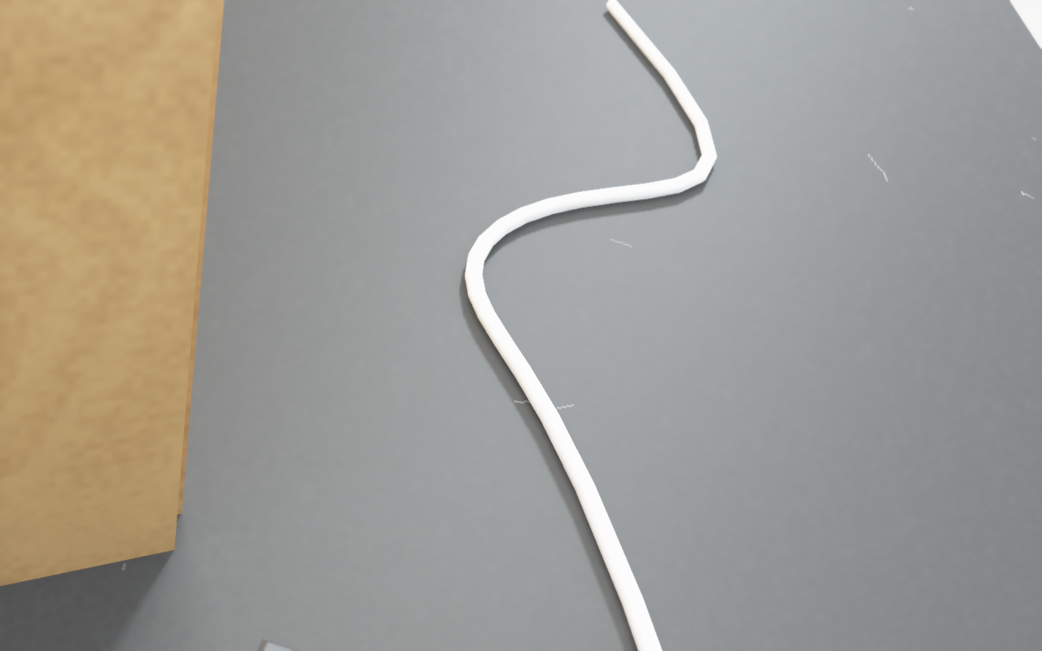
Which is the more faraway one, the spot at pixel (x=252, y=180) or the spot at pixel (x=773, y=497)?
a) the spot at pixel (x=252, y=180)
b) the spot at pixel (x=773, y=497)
a
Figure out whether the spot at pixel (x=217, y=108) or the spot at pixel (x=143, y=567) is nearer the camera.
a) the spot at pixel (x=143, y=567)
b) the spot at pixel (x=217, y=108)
a
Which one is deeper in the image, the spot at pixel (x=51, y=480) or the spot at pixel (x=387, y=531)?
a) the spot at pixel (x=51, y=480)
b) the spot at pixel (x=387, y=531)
b
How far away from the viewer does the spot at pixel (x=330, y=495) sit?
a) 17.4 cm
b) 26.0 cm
b
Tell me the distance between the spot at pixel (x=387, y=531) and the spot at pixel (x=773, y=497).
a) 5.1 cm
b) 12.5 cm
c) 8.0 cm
c
